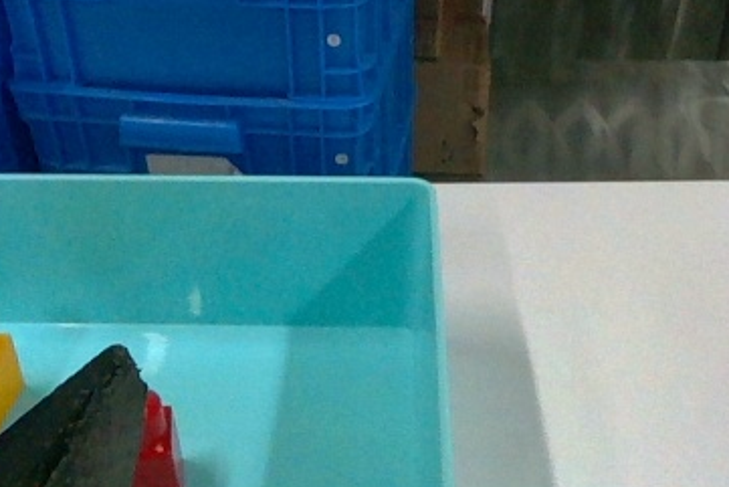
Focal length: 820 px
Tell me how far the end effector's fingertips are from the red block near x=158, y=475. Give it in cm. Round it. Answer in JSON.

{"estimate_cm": 30}

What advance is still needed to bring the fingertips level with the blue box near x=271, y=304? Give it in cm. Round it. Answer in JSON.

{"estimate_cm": 29}

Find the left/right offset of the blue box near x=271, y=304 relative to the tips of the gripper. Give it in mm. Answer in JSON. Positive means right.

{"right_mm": -88}

